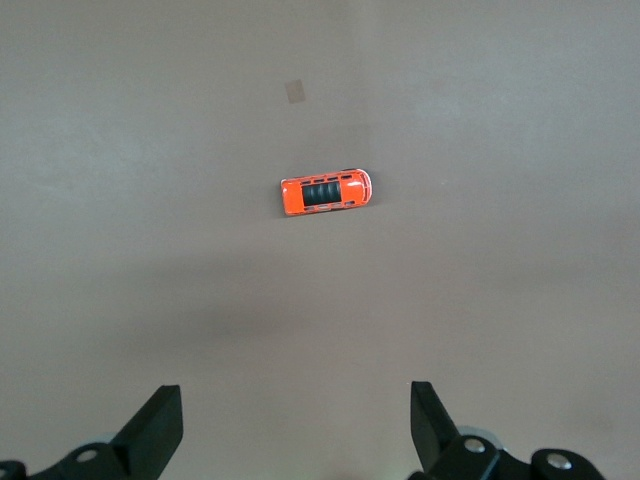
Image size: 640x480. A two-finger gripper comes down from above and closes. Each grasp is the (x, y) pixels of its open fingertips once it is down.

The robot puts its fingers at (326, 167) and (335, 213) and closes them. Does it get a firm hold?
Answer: Yes

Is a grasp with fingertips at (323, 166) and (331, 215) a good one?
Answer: Yes

